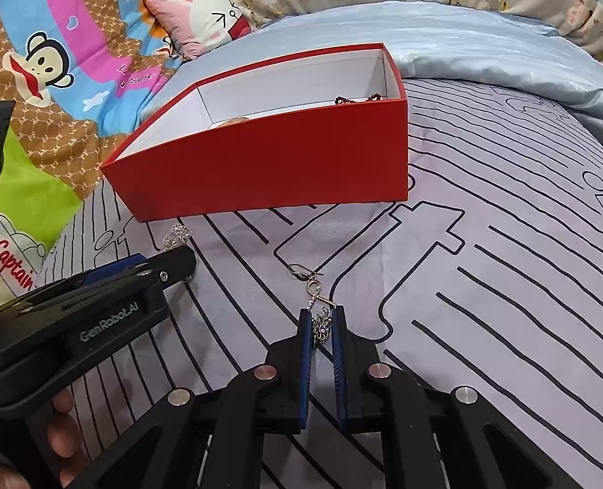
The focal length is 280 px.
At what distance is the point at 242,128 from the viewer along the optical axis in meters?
0.138

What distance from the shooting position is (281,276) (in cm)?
15.0

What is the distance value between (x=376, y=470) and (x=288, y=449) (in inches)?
1.47

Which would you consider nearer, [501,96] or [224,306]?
[224,306]

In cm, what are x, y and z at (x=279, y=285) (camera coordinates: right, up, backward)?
(-1.2, -2.2, -14.7)

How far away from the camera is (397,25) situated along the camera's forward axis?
1.556 ft

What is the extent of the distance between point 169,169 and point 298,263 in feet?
0.355

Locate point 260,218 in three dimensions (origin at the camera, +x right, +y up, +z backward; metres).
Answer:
(-0.027, 0.017, -0.183)

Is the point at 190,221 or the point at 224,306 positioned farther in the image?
the point at 190,221

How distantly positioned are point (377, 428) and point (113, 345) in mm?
91

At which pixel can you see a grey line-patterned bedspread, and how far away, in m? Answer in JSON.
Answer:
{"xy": [525, 289], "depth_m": 0.104}

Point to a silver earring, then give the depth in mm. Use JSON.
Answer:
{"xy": [322, 324], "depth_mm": 127}

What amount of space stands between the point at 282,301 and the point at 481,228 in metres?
0.117

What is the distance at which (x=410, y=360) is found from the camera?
0.343ft

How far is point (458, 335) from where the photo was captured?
0.104m

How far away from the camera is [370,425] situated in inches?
2.42

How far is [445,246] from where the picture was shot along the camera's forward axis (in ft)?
0.439

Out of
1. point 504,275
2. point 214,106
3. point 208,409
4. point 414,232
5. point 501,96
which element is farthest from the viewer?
point 214,106

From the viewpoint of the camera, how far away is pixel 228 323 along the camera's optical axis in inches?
5.49
